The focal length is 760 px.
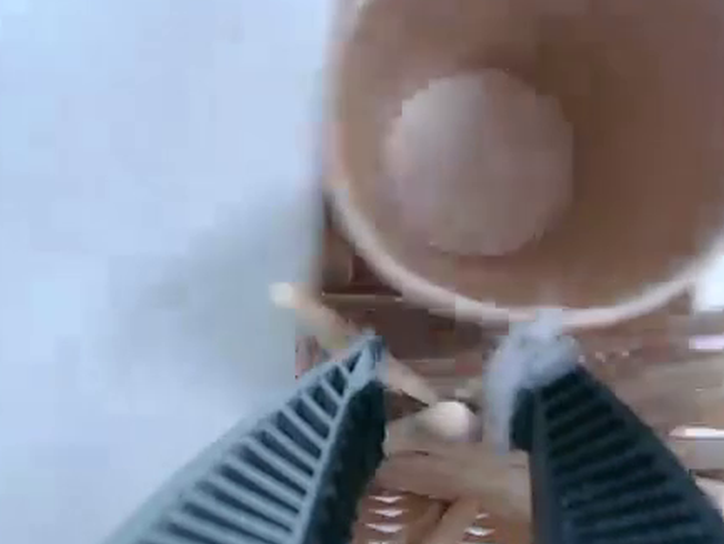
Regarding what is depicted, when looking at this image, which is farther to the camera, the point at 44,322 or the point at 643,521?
the point at 44,322

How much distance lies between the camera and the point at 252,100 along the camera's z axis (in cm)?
32.6

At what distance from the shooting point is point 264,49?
1.068ft

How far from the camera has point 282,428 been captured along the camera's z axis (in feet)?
0.379

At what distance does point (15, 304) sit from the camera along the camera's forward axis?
1.097 feet

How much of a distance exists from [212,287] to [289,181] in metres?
0.057

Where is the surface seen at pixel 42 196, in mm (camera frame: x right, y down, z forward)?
(-136, -33, 332)

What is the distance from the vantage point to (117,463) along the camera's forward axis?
13.28 inches

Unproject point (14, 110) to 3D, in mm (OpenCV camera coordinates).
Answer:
(-148, -69, 332)

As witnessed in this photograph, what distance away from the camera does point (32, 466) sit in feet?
1.108

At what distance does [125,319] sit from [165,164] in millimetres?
69

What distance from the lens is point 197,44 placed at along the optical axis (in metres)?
0.327

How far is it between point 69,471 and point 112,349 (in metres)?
0.054

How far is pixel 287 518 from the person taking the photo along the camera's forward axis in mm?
98

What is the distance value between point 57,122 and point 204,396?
0.133 m

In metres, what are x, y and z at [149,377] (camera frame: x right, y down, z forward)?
(-0.091, 0.045, 0.336)

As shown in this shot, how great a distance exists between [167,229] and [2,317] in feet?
0.256

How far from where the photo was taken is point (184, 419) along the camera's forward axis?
0.336 meters

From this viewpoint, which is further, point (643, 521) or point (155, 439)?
point (155, 439)

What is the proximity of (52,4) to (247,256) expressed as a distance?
0.138m
